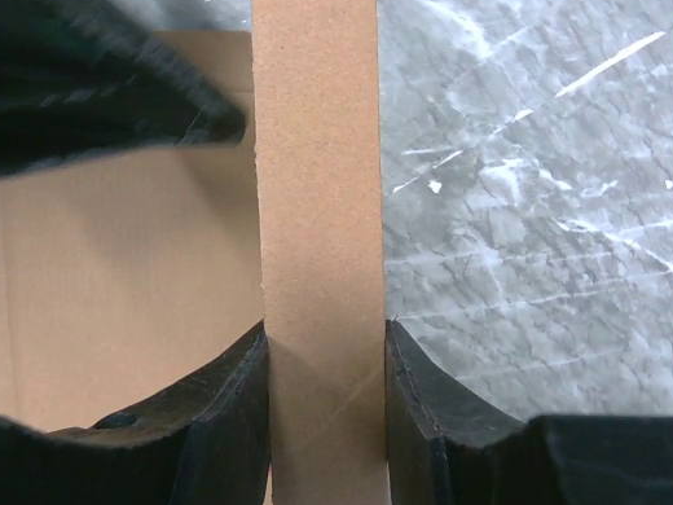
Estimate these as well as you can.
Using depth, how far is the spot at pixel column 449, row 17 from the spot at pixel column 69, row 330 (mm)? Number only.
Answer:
242
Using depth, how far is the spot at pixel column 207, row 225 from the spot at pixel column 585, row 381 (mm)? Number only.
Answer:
210
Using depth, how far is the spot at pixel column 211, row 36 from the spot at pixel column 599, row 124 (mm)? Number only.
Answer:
196
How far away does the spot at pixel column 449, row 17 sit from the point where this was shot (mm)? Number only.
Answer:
251
